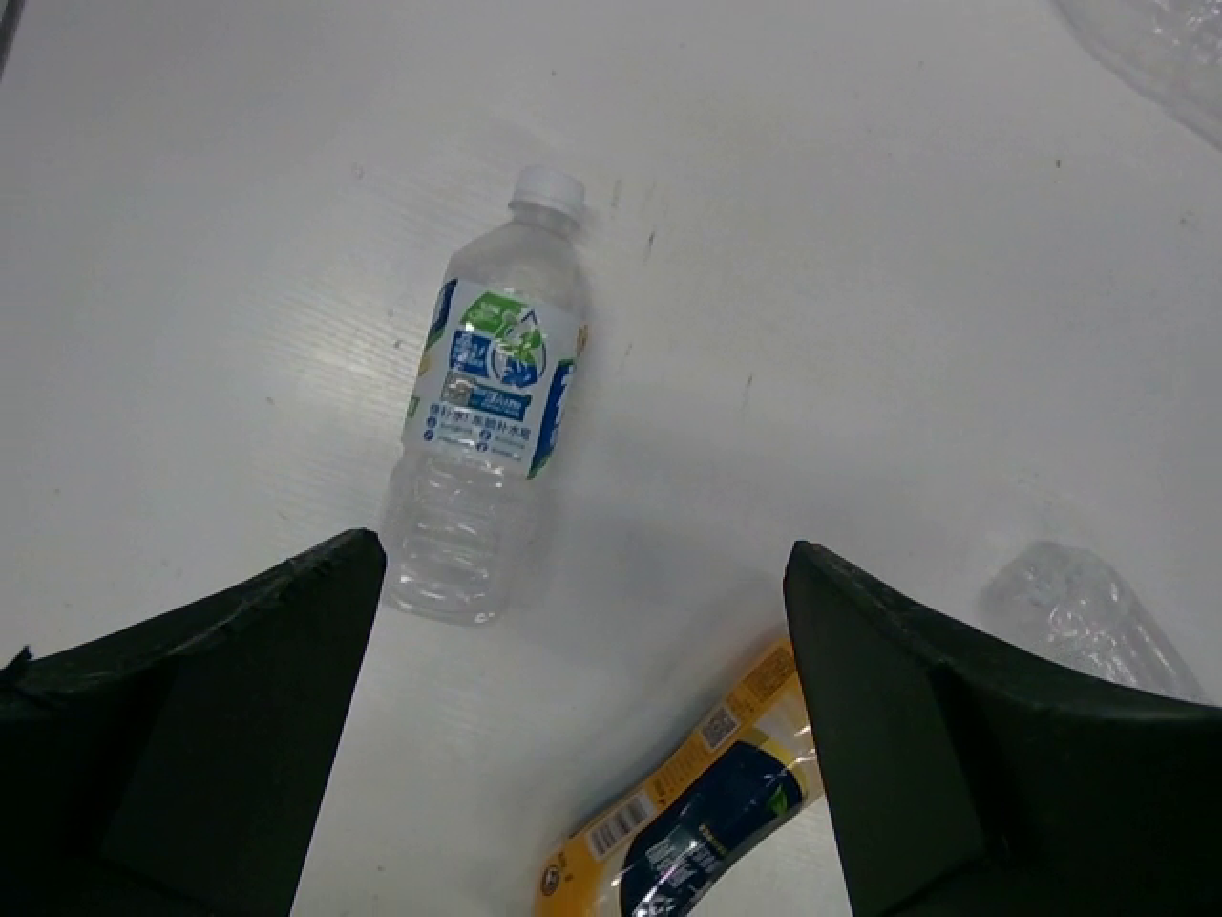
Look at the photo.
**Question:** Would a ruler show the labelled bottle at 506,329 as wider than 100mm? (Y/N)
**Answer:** N

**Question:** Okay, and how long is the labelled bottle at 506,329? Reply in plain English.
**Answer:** It's 194mm long.

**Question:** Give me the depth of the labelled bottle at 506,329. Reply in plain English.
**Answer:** That's 300mm.

